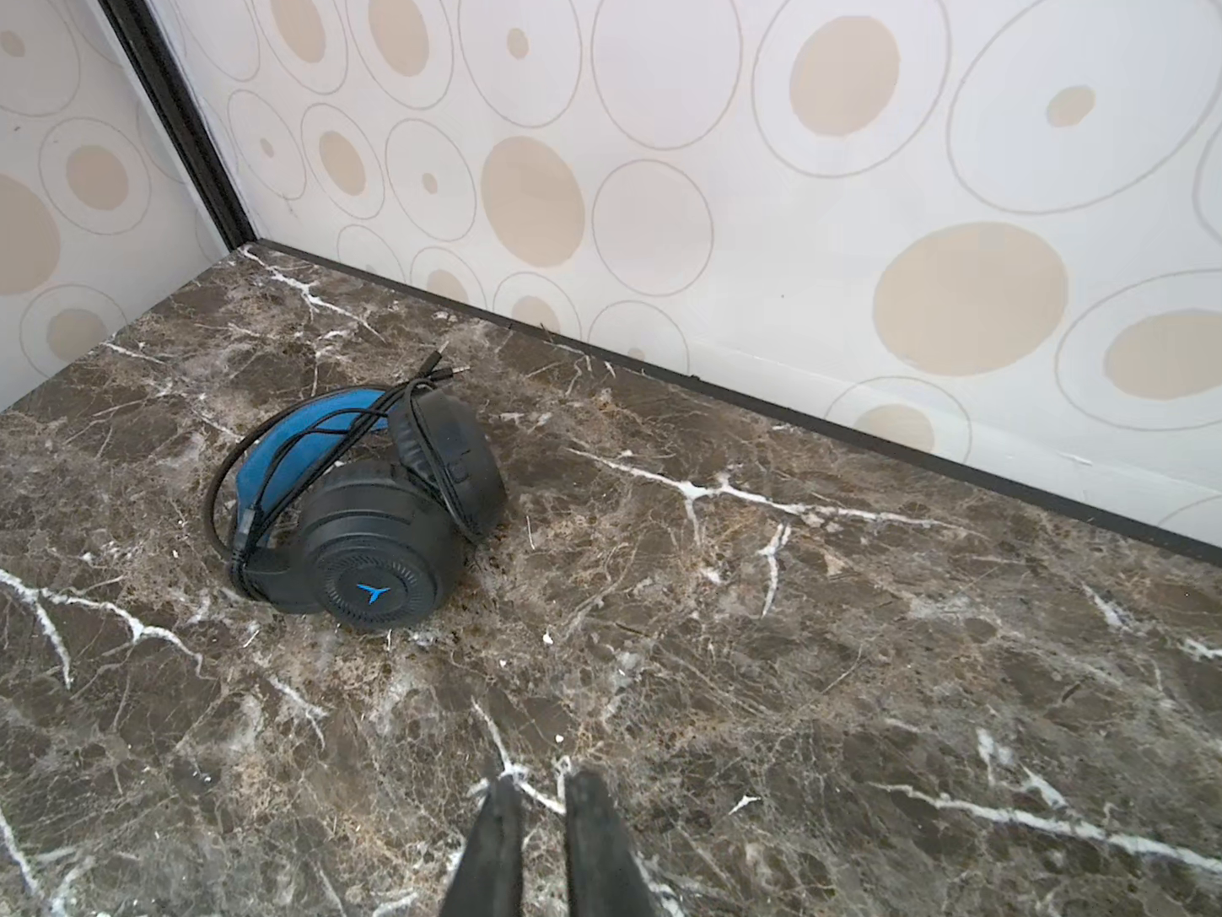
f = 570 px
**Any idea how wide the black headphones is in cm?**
about 17.2 cm

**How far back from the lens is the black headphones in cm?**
about 31.0 cm

